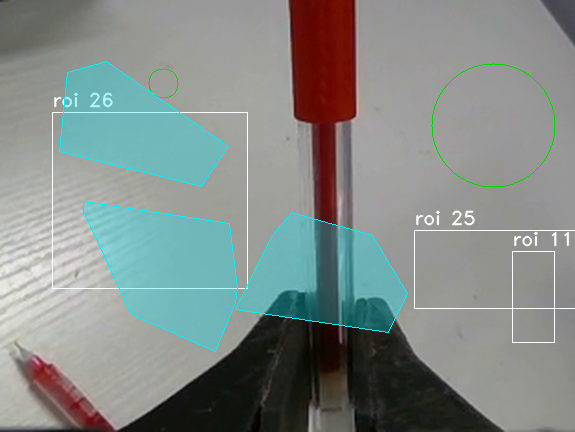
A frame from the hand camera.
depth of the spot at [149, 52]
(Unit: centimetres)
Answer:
38.1 cm
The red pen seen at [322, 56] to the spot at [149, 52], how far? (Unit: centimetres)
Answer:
28.9 cm
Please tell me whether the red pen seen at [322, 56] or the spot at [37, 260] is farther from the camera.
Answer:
The spot at [37, 260]
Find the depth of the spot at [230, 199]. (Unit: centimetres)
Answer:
36.1 cm
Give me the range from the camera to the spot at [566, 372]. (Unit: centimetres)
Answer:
42.6 cm
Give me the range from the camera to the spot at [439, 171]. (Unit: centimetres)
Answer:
45.8 cm
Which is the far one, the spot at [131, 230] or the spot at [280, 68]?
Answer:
The spot at [280, 68]
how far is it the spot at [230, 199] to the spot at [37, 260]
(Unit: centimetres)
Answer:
9.9 cm
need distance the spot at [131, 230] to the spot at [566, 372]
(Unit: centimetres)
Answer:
27.5 cm
